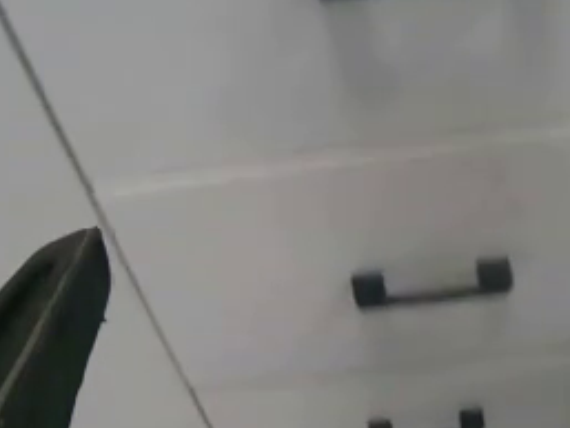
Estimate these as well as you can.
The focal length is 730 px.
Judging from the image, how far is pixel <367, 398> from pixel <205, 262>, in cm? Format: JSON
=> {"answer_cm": 21.6}
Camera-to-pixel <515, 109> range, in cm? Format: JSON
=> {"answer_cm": 36.5}
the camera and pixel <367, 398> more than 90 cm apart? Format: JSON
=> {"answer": false}
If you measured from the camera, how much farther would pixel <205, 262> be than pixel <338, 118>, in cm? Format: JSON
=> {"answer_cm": 7.3}
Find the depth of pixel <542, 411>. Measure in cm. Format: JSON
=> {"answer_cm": 61.1}
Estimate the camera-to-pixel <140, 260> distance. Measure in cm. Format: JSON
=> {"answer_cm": 42.9}
